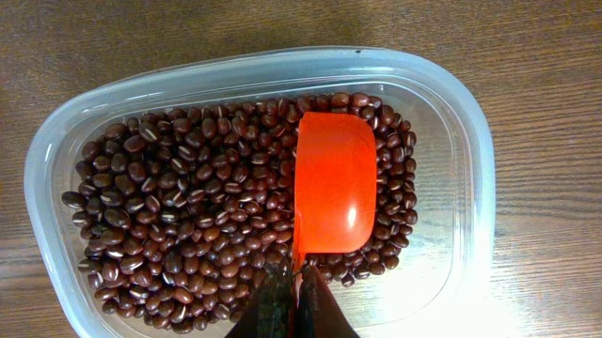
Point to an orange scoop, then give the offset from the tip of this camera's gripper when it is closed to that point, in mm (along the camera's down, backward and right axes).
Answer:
[334,183], offset (-29, -13, 13)

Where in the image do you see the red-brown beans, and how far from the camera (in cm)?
(189, 216), 12.0 cm

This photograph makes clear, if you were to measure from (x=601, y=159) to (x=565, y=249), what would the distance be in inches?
2.25

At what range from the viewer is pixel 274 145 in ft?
0.40

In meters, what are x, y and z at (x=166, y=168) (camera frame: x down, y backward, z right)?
(0.000, -0.116, -0.050)

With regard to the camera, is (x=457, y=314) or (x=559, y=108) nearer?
(x=559, y=108)

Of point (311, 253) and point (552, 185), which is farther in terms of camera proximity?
point (552, 185)

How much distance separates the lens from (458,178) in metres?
0.18

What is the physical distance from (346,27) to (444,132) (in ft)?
0.26

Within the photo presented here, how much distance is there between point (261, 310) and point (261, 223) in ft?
0.20

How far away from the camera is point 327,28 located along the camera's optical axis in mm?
160

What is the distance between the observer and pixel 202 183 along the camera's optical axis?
12.0 cm

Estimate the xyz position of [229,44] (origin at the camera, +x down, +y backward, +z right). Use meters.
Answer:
(-0.066, -0.162, -0.036)

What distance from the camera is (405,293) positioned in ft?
0.64

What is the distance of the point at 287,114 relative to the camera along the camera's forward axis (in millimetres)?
122

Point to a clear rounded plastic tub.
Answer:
[470, 141]

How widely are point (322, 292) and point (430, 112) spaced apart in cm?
13.1

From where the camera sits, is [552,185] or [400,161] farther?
[552,185]

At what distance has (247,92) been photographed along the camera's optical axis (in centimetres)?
10.9

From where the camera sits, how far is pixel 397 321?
20.0cm
